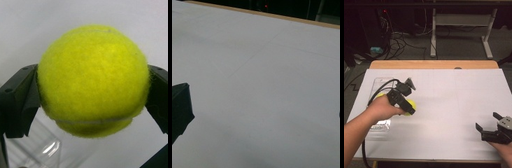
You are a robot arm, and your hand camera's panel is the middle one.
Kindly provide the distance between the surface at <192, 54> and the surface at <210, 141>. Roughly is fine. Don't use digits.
Seventeen centimetres.
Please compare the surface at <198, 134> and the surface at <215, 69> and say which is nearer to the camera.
The surface at <198, 134>.
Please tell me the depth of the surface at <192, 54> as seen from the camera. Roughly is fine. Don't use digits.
Twenty-six centimetres.
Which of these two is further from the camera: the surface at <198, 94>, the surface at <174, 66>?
The surface at <174, 66>.
